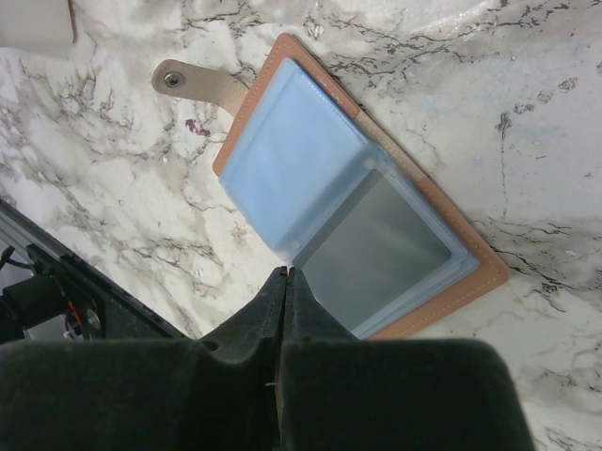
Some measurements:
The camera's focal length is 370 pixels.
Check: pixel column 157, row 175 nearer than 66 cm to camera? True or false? true
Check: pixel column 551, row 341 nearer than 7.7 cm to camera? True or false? false
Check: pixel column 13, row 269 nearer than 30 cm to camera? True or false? false
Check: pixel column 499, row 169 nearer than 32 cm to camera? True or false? true
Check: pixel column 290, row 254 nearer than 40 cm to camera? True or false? true
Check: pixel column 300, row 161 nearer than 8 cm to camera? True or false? false
